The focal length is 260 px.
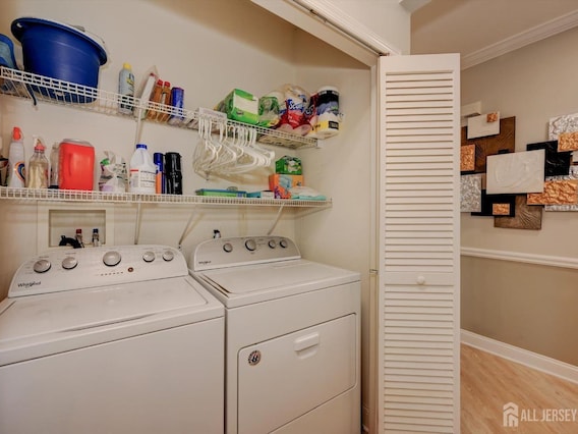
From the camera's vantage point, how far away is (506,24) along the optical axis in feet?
6.88

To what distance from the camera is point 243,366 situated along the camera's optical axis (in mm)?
1034

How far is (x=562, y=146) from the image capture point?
6.68ft

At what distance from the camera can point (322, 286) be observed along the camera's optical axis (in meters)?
1.30

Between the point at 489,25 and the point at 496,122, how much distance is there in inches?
31.2

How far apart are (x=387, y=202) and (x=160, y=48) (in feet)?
5.34

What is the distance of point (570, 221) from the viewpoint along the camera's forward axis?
204cm

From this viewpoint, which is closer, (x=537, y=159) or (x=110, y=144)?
(x=110, y=144)

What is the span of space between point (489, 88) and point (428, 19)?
0.96 meters

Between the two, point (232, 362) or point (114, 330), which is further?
point (232, 362)

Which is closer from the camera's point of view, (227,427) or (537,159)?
(227,427)

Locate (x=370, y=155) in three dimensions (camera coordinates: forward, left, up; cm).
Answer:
(158, -50, 37)

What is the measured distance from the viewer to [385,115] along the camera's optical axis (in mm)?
1398

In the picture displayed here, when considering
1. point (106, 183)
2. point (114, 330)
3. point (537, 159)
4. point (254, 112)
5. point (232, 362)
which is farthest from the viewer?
point (537, 159)

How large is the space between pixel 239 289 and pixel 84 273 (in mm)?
694

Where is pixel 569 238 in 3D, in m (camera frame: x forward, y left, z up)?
(2.05, -2.19, -0.17)

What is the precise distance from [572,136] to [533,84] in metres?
0.56

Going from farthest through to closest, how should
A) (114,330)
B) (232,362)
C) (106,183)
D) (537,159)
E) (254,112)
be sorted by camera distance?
(537,159), (254,112), (106,183), (232,362), (114,330)

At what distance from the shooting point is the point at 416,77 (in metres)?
1.38

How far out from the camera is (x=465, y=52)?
2.48 metres

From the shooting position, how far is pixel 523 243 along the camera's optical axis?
7.49 feet

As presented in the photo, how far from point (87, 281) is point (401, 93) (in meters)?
1.79

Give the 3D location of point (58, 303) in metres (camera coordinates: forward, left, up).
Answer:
(0.97, 0.88, -0.33)
